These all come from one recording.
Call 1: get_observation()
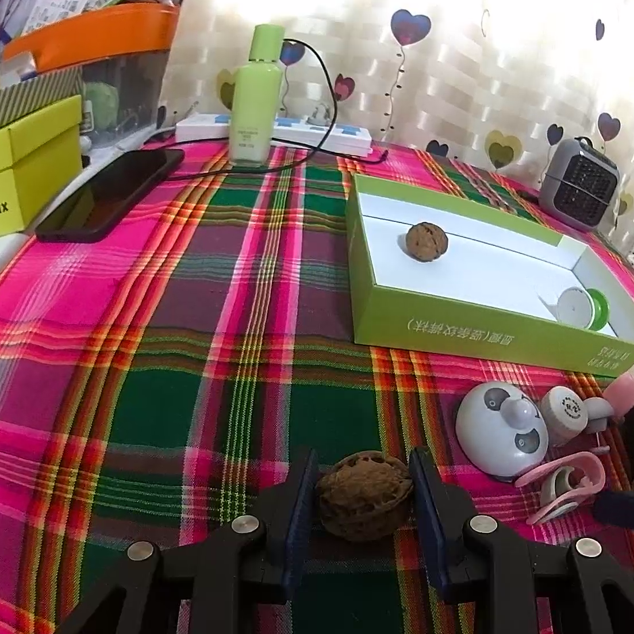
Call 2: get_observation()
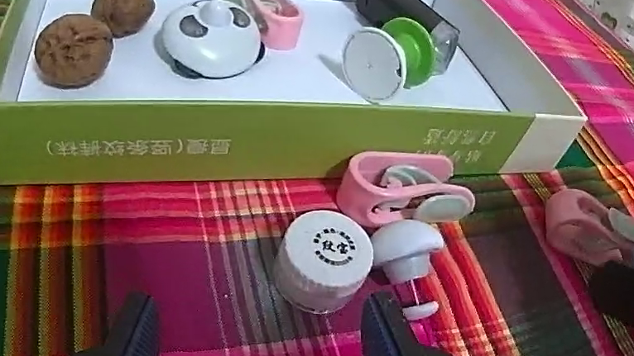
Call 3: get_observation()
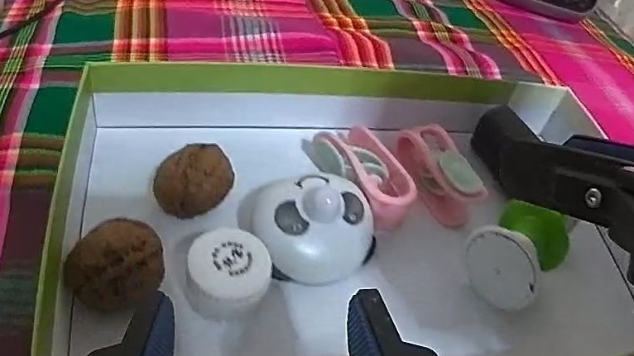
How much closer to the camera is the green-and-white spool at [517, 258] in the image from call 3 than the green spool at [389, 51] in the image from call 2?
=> 4.5 cm
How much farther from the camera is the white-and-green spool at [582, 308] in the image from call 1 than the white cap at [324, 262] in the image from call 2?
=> 6.9 cm
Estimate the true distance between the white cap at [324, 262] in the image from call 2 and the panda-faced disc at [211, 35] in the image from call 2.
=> Around 11.6 cm
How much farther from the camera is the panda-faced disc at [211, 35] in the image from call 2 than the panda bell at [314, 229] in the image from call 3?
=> 3.9 cm
